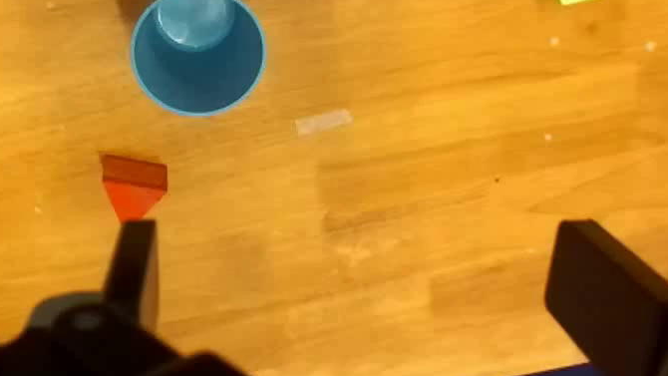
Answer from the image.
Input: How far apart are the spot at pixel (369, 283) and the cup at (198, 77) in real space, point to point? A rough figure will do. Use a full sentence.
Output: Between the spot at pixel (369, 283) and the cup at (198, 77), the distance is 262 millimeters.
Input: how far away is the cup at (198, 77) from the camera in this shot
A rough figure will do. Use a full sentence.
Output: From the look of it, the cup at (198, 77) is 491 millimeters from the camera.
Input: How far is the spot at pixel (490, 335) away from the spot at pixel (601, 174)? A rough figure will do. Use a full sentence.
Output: As the crow flies, the spot at pixel (490, 335) to the spot at pixel (601, 174) is 181 millimeters.
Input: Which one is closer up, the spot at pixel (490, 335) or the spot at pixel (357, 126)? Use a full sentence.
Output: Checking the spot at pixel (490, 335) against the spot at pixel (357, 126), the one with less depth is the spot at pixel (357, 126).
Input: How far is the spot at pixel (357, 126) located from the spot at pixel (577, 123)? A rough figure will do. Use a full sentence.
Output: The spot at pixel (357, 126) and the spot at pixel (577, 123) sit about 177 millimeters from each other.
